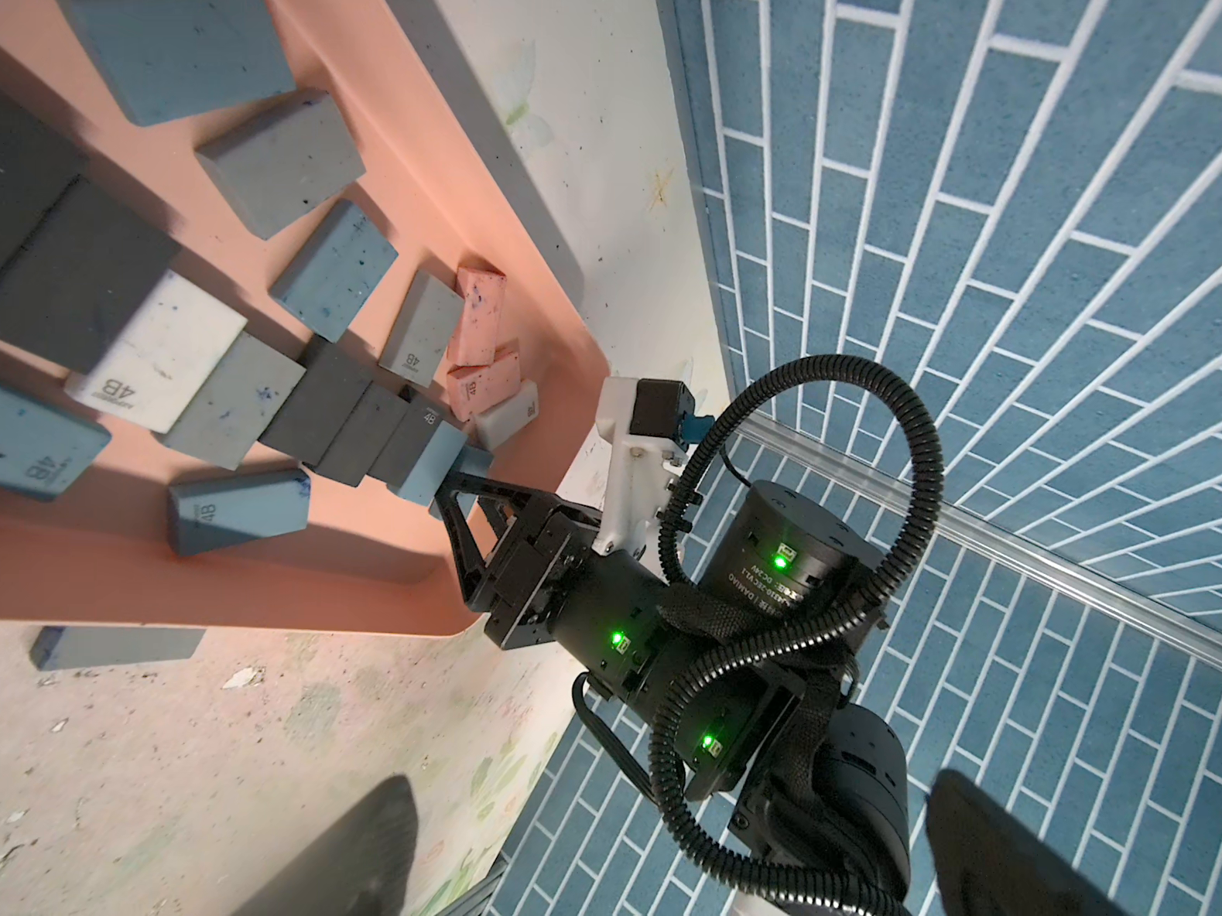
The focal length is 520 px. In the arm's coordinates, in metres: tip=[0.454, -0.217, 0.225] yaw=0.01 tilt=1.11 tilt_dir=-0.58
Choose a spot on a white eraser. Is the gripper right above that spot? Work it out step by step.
White eraser: at (169, 346)
Spot straight below the gripper: (89, 371)
Error right in the image ≈ 0.019 m
Error up in the image ≈ -0.006 m (measured in the arm's xy plane; from this camera angle, the point appears above the landing spot)
Image right, in the arm's axes = (cos(yaw), sin(yaw)) = (cos(0.01), sin(0.01)) = (1.000, 0.010)
Image up, in the arm's axes = (-sin(yaw), cos(yaw)) = (-0.010, 1.000)
Move = error right × image right + error up × image up = 0.019 × (1.000, 0.010) + (-0.006) × (-0.010, 1.000) = (0.019, -0.006) m
Goal = tip + move = (0.454, -0.217) + (0.019, -0.006) = (0.473, -0.223) m
Distance to move = √(0.019² + (-0.006)²) = 0.01992 m
Lined up (within 0.02 m)? 0.01992 < 0.02, so yes
